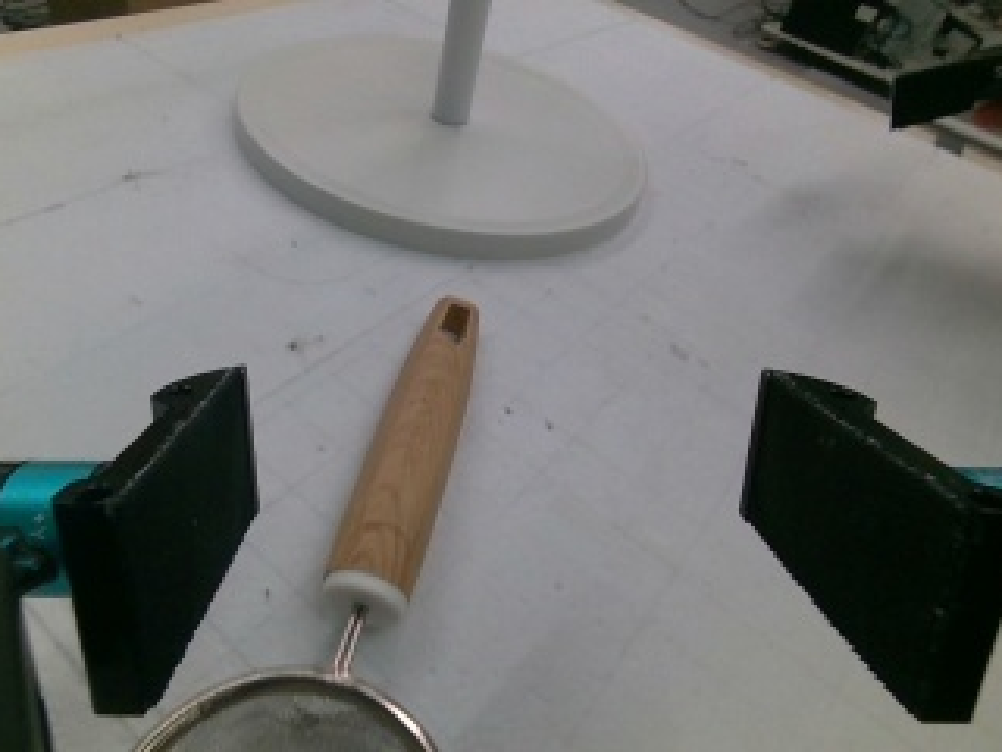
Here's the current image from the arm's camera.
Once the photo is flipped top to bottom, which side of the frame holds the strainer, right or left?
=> Left
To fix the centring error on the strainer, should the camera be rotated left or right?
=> Left
